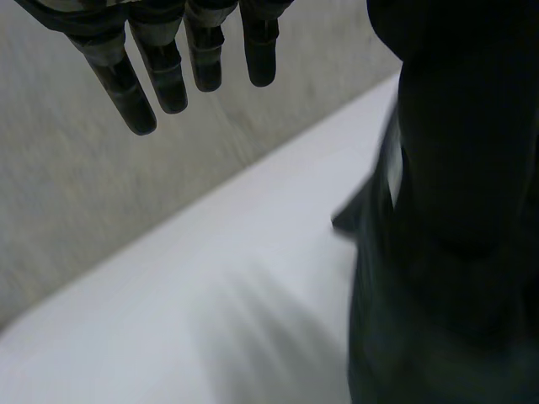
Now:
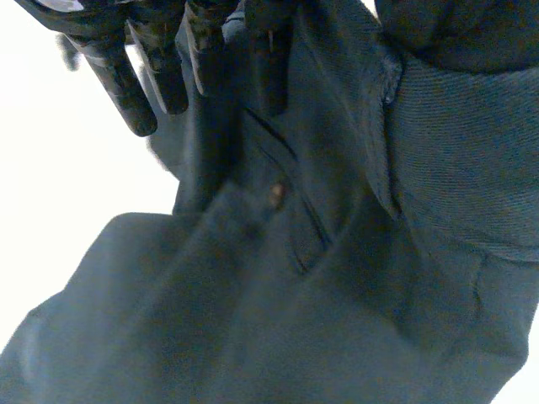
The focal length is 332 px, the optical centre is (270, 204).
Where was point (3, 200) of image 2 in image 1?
[264, 111]
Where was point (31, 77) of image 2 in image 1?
out of view
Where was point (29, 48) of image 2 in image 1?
out of view
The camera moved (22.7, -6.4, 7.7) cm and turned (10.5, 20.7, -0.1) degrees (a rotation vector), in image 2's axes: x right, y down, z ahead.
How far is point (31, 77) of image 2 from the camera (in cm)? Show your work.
Match in image 1: out of view, so can't triangulate
Depth by eye: about 61.7 cm
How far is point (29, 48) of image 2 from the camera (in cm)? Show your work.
Match in image 1: out of view, so can't triangulate
Depth by eye: about 60.9 cm
